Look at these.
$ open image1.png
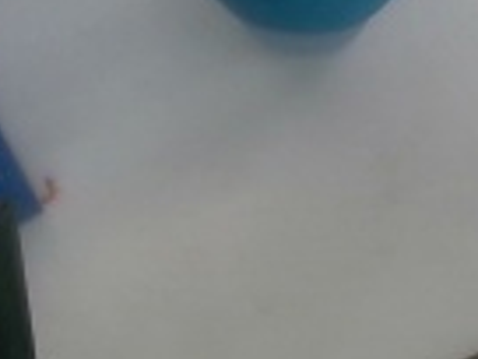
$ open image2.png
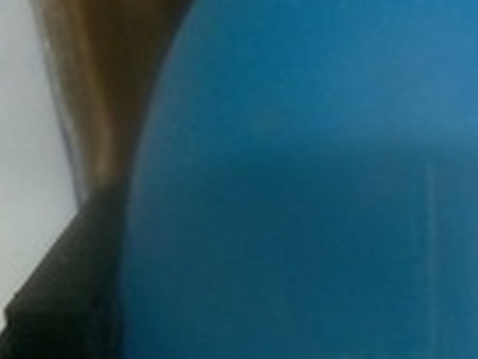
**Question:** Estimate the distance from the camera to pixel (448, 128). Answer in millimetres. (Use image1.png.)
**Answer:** 313 millimeters

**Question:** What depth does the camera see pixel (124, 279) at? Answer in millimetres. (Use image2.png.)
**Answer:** 80 millimeters

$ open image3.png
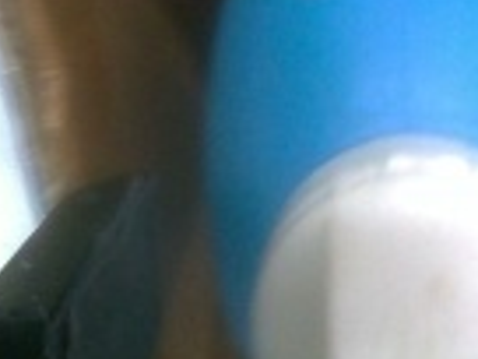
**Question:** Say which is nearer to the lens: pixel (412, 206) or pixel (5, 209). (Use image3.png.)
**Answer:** pixel (412, 206)

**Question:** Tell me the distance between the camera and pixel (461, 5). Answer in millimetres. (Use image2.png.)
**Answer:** 75 millimeters

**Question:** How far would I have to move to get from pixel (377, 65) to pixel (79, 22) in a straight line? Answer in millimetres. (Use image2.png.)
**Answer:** 59 millimeters

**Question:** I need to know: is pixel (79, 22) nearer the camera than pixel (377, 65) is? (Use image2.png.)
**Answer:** no

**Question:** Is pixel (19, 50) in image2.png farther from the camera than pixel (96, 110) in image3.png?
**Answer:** yes

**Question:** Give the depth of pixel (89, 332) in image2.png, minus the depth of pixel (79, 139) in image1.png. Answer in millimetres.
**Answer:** -252 millimeters

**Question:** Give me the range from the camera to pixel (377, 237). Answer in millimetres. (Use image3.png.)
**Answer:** 68 millimeters

